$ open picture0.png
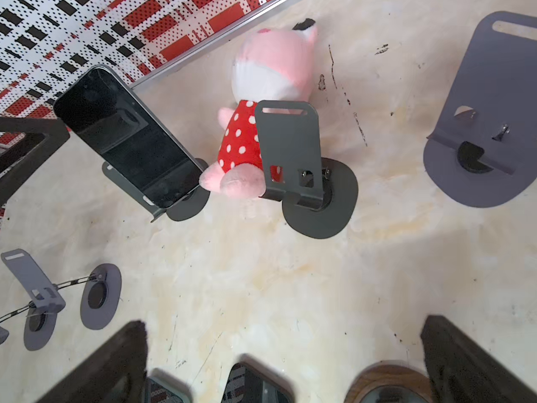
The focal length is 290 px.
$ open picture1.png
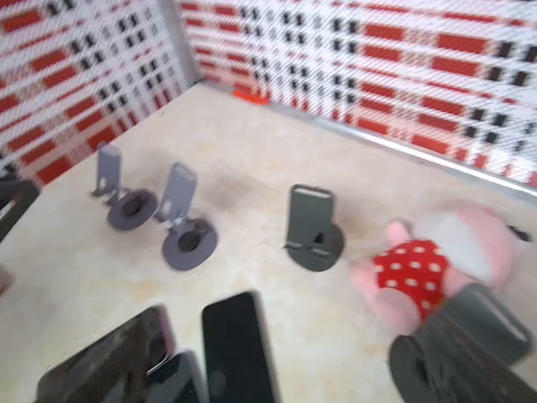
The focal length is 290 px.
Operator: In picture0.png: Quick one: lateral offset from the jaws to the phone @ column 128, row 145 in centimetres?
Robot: 16.0 centimetres left.
